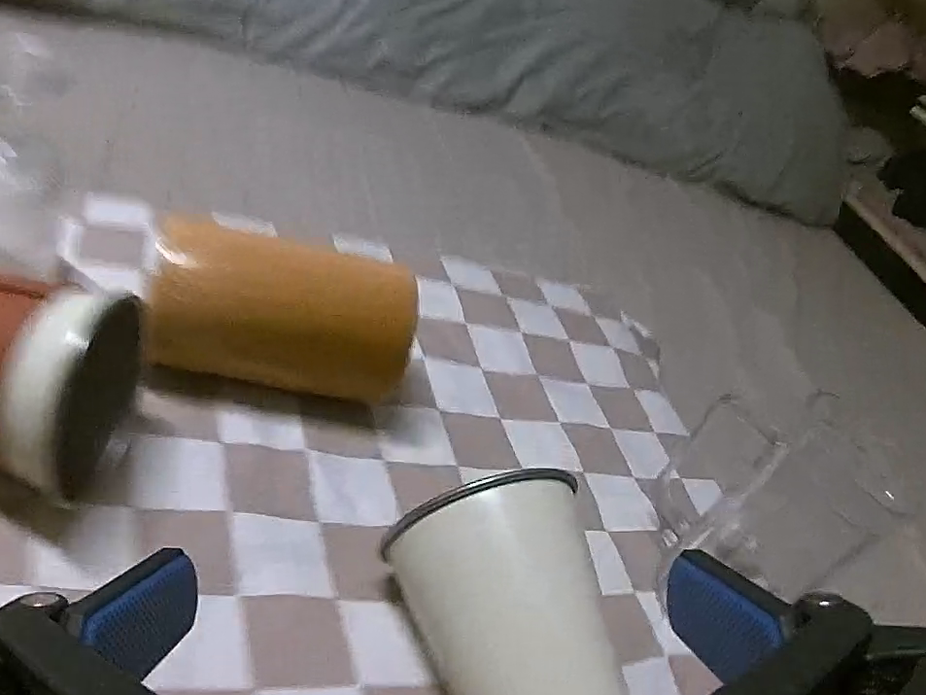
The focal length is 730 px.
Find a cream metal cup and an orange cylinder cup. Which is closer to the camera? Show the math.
Cream metal cup: at (514, 611), depth ≈ 24.3 cm
Orange cylinder cup: at (281, 310), depth ≈ 30.8 cm
Compare the depths: 24.3 < 30.8
Closer: cream metal cup
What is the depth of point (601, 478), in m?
0.403
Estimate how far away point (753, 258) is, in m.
1.051
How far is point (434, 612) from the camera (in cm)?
25.7
